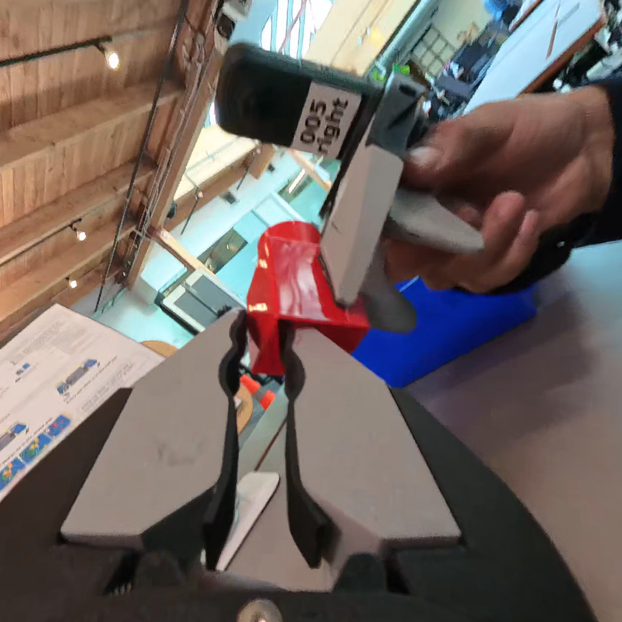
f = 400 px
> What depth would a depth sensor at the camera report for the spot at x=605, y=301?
342mm
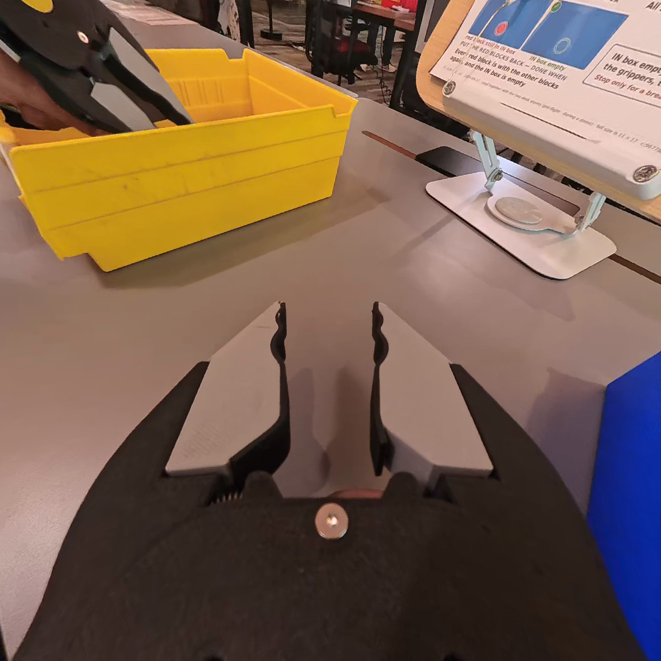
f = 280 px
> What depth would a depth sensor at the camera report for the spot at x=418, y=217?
359mm
